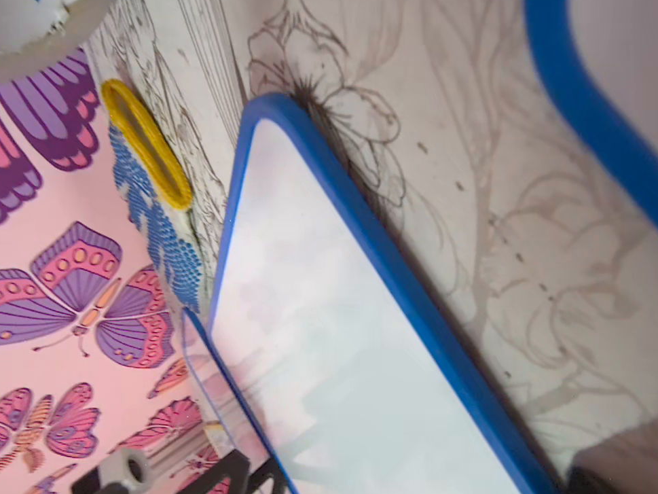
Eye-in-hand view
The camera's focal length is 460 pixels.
* **more remote of the spot at pixel (8, 66) and the spot at pixel (87, 259):** The spot at pixel (87, 259).
* **more remote of the spot at pixel (434, 176) and the spot at pixel (45, 340):** The spot at pixel (45, 340).
* **more remote of the spot at pixel (225, 363) and the spot at pixel (216, 467):** The spot at pixel (225, 363).
